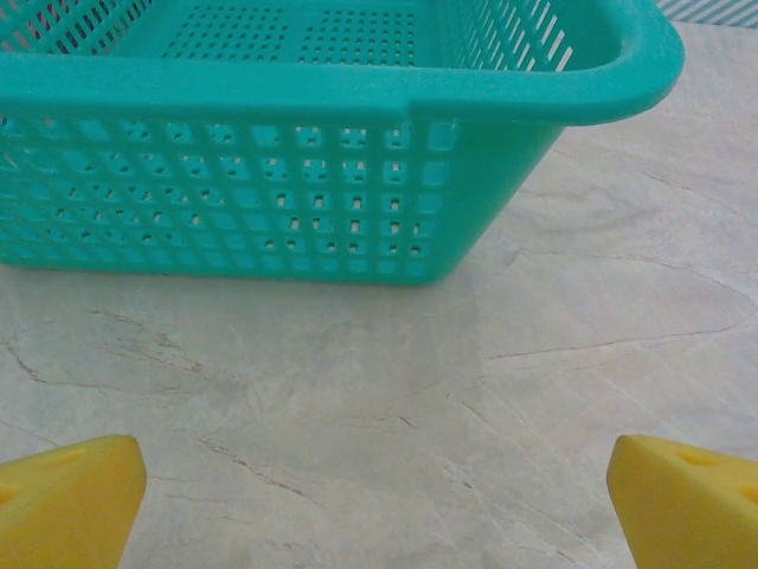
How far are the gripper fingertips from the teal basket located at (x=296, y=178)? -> about 0.074 metres
